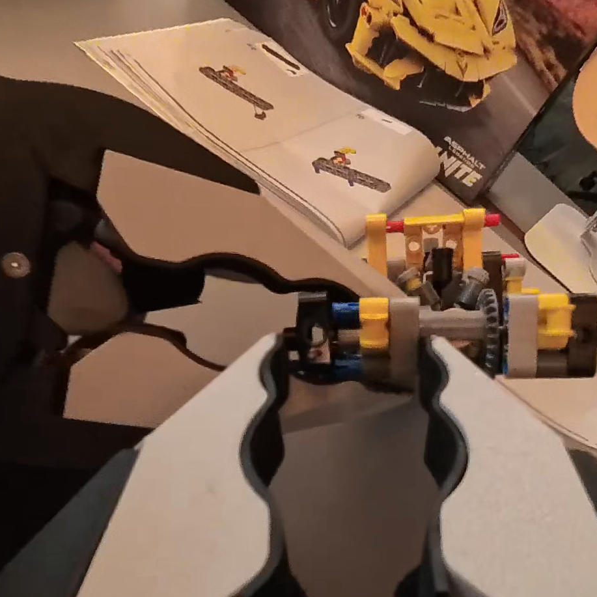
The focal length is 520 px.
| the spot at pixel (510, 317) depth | 5.4 in. |
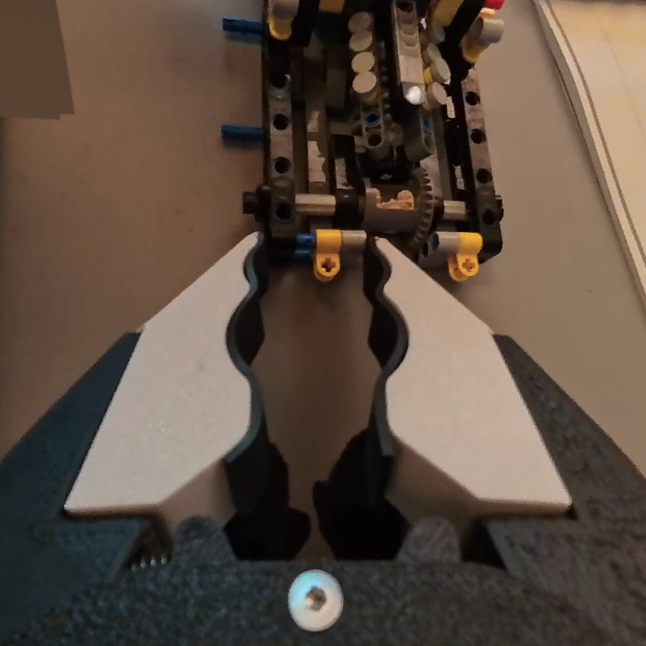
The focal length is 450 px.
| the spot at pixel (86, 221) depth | 5.8 in. |
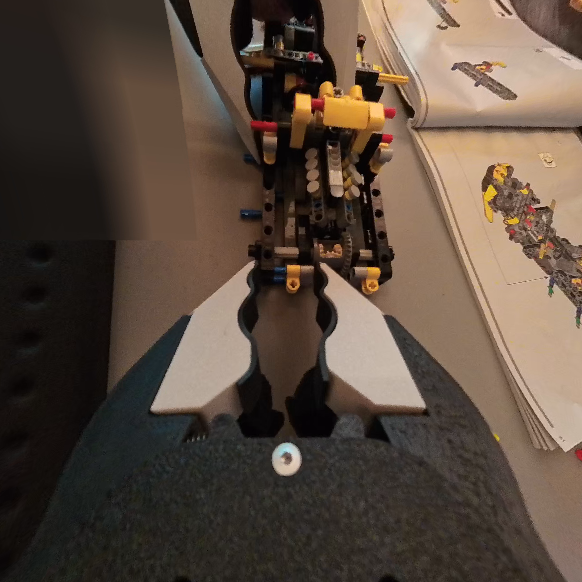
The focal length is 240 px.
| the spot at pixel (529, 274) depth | 7.7 in. |
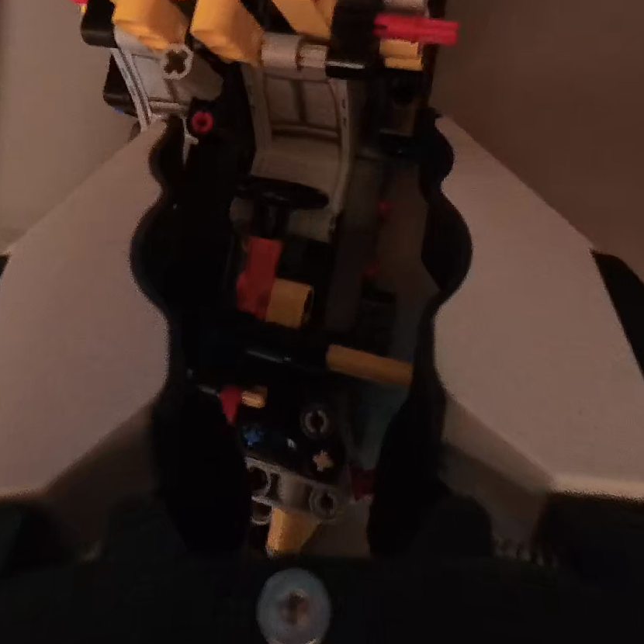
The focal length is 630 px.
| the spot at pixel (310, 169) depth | 5.4 in. |
